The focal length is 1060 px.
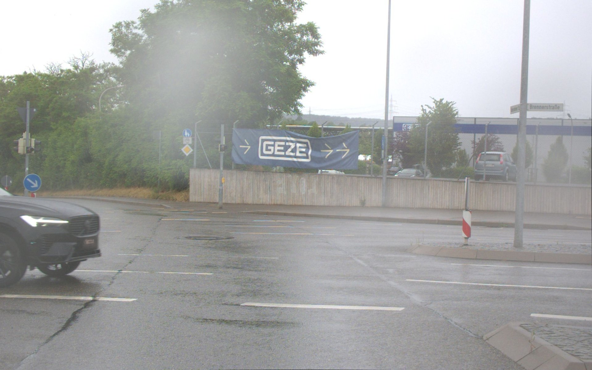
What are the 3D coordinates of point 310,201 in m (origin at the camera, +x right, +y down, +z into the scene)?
(0.64, 0.80, 42.58)

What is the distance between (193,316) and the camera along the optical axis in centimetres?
1097

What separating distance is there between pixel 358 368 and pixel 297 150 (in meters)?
35.1

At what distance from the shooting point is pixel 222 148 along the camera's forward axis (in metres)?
49.2

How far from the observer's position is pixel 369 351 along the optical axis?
29.1 ft

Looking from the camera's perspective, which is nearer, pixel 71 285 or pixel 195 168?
pixel 71 285

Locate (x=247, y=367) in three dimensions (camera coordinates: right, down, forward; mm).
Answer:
(-356, 1417, 8085)

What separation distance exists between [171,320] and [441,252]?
9527mm

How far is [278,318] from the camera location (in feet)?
35.5

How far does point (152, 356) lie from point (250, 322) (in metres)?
2.06

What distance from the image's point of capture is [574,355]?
8040mm

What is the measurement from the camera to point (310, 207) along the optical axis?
39.4 metres

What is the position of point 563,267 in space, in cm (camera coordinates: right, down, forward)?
(446, 142, 1745)

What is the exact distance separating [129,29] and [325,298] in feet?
159

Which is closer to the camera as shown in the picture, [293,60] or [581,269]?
[581,269]

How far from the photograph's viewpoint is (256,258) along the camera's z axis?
18.3 m

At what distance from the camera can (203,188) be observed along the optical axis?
46918 mm

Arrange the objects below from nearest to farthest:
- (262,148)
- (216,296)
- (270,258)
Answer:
(216,296) < (270,258) < (262,148)

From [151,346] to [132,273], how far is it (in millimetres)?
6742

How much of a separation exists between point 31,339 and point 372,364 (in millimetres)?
3159

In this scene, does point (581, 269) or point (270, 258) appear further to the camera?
point (270, 258)

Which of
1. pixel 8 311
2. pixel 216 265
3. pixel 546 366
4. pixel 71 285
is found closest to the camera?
pixel 546 366

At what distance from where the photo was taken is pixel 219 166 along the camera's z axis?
48307mm
